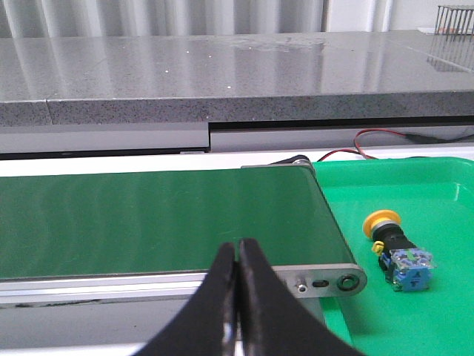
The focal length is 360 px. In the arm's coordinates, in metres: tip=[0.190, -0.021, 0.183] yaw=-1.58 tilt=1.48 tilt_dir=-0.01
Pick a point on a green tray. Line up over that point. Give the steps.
Green tray: pixel (444, 312)
Going straight down, the gripper lands: below the picture
Error right in the picture ≈ 0.165 m
Error up in the picture ≈ 0.131 m
Picture right, in the arm's axes = (cos(yaw), sin(yaw)) = (cos(-1.58), sin(-1.58)) = (-0.009, -1.000)
Picture up, in the arm's axes = (-sin(yaw), cos(yaw)) = (1.000, -0.009)
Move = error right × picture right + error up × picture up = 0.165 × (-0.009, -1.000) + 0.131 × (1.000, -0.009) = (0.130, -0.166) m
Target = tip + move = (0.190, -0.021) + (0.130, -0.166) = (0.320, -0.187) m
Distance to move = √(0.130² + (-0.166)²) = 0.211 m
Lined up before the move (within 0.02 m)? 0.211 ≥ 0.02, so no
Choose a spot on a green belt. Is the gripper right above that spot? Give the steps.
Green belt: pixel (156, 223)
Going straight down, the gripper lands: below the picture
Error right in the picture ≈ -0.073 m
Error up in the picture ≈ 0.167 m
Picture right, in the arm's axes = (cos(yaw), sin(yaw)) = (cos(-1.58), sin(-1.58)) = (-0.009, -1.000)
Picture up, in the arm's axes = (-sin(yaw), cos(yaw)) = (1.000, -0.009)
Move = error right × picture right + error up × picture up = -0.073 × (-0.009, -1.000) + 0.167 × (1.000, -0.009) = (0.168, 0.071) m
Target = tip + move = (0.190, -0.021) + (0.168, 0.071) = (0.358, 0.050) m
Distance to move = √(0.168² + 0.071²) = 0.182 m
Lined up (within 0.02 m)? 0.182 ≥ 0.02, so no
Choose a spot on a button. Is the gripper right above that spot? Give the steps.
Button: pixel (394, 248)
Going straight down, the gripper lands: below the picture
Error right in the picture ≈ 0.136 m
Error up in the picture ≈ 0.175 m
Picture right, in the arm's axes = (cos(yaw), sin(yaw)) = (cos(-1.58), sin(-1.58)) = (-0.009, -1.000)
Picture up, in the arm's axes = (-sin(yaw), cos(yaw)) = (1.000, -0.009)
Move = error right × picture right + error up × picture up = 0.136 × (-0.009, -1.000) + 0.175 × (1.000, -0.009) = (0.174, -0.138) m
Target = tip + move = (0.190, -0.021) + (0.174, -0.138) = (0.364, -0.159) m
Distance to move = √(0.174² + (-0.138)²) = 0.222 m
Lined up (within 0.02 m)? 0.222 ≥ 0.02, so no
